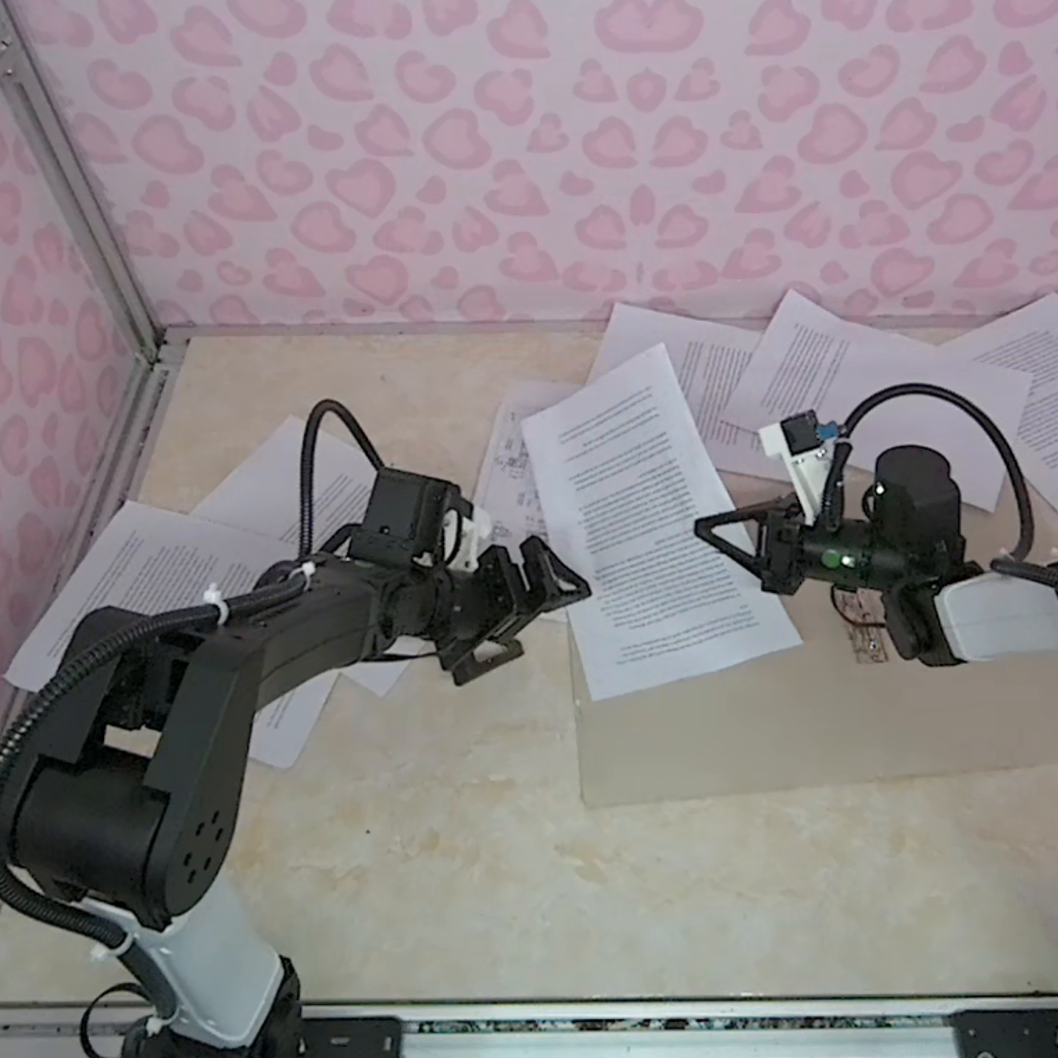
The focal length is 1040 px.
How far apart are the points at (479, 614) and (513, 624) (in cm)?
2.8
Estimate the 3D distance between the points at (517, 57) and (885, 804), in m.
0.759
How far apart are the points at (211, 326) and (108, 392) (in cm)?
14.0
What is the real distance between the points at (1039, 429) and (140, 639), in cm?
94.0
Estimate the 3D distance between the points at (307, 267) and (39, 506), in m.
0.382
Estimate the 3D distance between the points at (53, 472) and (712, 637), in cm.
70.6
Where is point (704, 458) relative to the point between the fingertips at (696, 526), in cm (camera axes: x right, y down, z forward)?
0.5, -6.2, -1.8
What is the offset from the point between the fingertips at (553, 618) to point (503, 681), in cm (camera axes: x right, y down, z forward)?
-4.6, 5.9, 1.2
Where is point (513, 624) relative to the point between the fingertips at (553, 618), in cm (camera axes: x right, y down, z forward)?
-2.9, -1.4, -9.3
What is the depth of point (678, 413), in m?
0.922
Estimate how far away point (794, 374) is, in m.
1.185
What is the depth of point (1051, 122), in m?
1.062
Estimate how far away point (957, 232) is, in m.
1.169
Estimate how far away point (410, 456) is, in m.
1.121
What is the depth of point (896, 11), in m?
0.979
